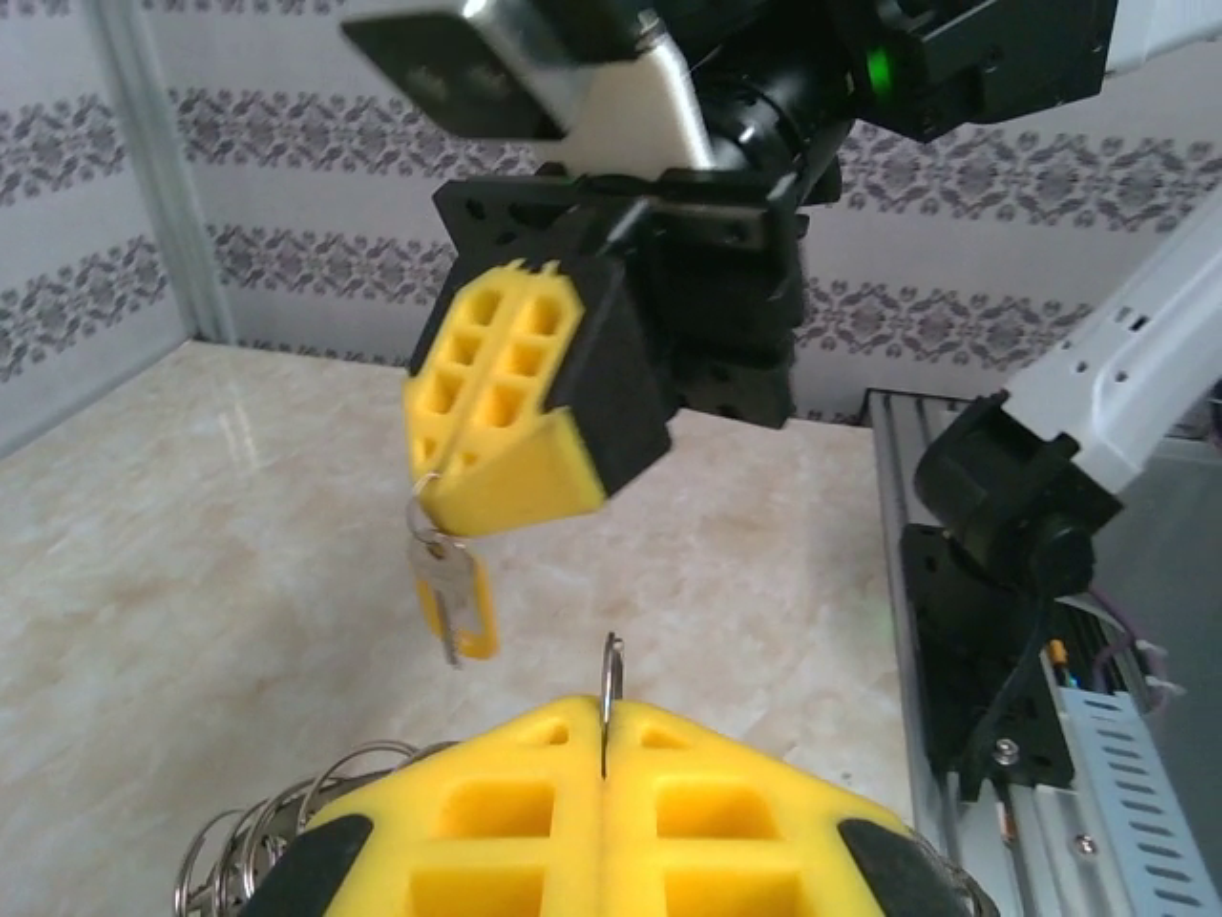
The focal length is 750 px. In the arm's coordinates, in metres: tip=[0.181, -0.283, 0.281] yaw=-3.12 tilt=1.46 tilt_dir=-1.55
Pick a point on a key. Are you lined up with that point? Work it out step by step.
Key: pixel (455, 597)
Going straight down, the gripper lands: below the picture
Offset right in the picture: about -0.036 m
Offset up in the picture: about 0.079 m
Picture right, in the arm's axes = (cos(yaw), sin(yaw)) = (cos(-3.12), sin(-3.12)) = (-1.000, -0.022)
Picture up, in the arm's axes = (-sin(yaw), cos(yaw)) = (0.022, -1.000)
Move = offset right * picture right + offset up * picture up = -0.036 * (-1.000, -0.022) + 0.079 * (0.022, -1.000) = (0.038, -0.078) m
Target = tip + move = (0.181, -0.283) + (0.038, -0.078) = (0.219, -0.361) m
Length of the move = sqrt(0.038^2 + (-0.078)^2) = 0.087 m
Lined up (within 0.02 m)? 0.087 >= 0.02, so no
